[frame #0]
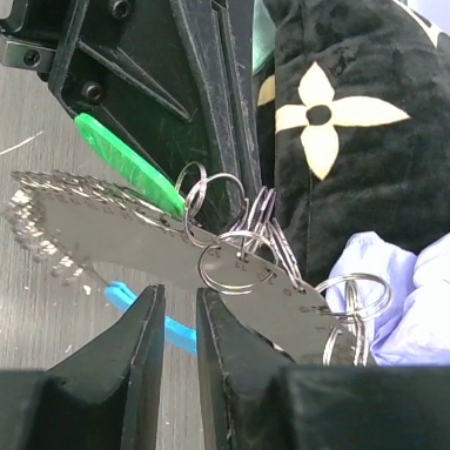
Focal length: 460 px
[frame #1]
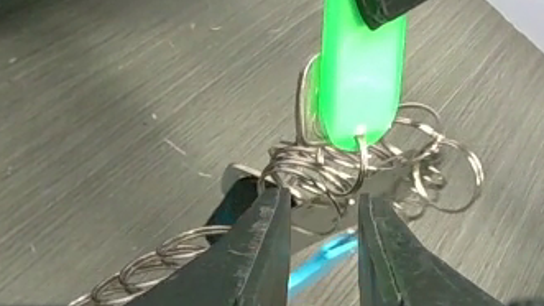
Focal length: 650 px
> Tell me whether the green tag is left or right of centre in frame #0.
Left.
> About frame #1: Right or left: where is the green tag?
Right.
